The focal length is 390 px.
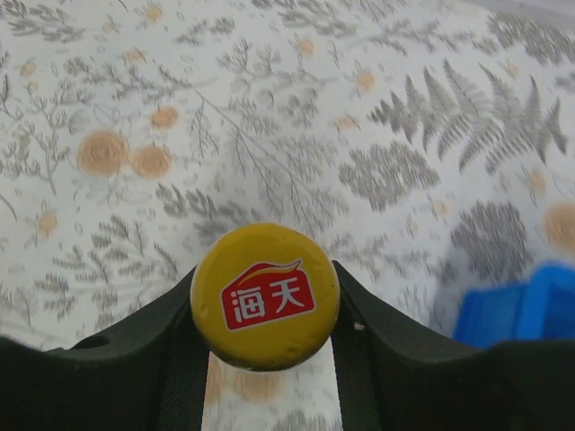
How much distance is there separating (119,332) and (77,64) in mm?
319

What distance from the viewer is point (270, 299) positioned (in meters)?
0.092

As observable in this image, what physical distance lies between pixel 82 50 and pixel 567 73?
410mm

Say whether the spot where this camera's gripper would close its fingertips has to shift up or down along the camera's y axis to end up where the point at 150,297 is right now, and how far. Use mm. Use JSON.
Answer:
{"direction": "down", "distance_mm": 37}

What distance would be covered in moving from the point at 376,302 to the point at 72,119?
0.300 m

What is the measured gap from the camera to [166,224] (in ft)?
0.924

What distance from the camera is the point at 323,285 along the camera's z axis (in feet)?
0.312

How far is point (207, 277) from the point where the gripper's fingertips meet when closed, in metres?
0.055

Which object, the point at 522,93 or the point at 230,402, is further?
the point at 522,93

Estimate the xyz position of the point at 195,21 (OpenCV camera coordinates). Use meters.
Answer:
(-0.081, -0.169, 0.335)

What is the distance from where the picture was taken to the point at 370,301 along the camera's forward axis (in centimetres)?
10.2

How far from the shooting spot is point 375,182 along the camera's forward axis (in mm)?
294

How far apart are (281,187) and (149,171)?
10.2cm

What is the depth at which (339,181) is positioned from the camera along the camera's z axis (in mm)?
293

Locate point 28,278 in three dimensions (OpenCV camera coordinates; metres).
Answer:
(-0.185, 0.045, 0.268)

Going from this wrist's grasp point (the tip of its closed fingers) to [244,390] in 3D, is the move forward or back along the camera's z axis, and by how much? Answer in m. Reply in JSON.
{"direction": "forward", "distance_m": 0.101}

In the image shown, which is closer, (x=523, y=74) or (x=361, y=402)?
(x=361, y=402)

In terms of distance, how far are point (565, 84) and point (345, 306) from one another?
0.333 m

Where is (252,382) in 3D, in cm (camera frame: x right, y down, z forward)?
(-2.3, 11.0, 25.1)

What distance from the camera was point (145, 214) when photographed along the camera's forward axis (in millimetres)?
284

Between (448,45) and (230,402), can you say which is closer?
(230,402)

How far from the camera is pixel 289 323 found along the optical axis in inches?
3.54

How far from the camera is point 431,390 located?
50 millimetres

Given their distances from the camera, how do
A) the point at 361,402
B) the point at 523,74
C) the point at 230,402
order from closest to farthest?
the point at 361,402, the point at 230,402, the point at 523,74

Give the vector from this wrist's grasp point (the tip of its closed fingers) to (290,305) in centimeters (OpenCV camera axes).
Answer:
(0.6, 0.1, -5.7)

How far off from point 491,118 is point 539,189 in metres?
0.066

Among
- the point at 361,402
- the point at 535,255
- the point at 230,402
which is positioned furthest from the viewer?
the point at 535,255
